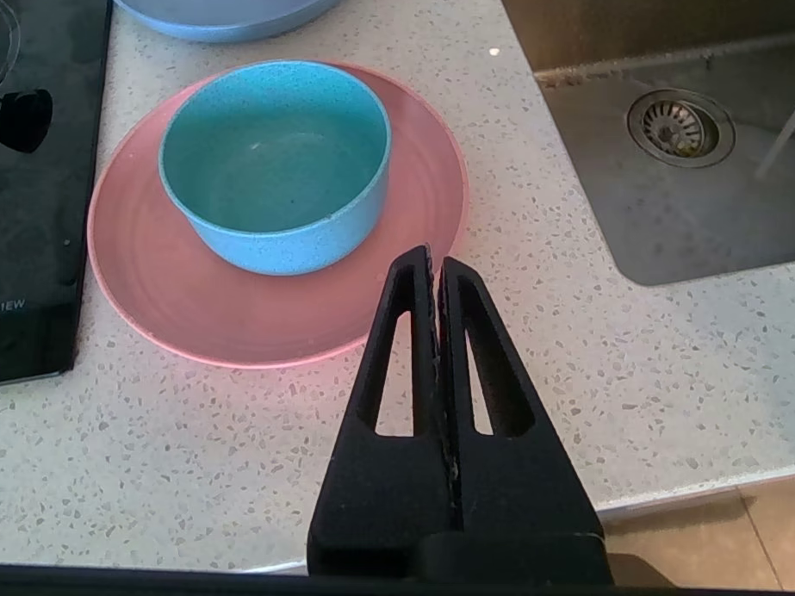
Q1. If something struck the drain on its left as seen in the photo, would the drain move toward the edge or the middle of the frame?
A1. The edge

Q2. Starting at the middle of the photo, does the path to the drain head towards or away from the left border?
A2. Away from

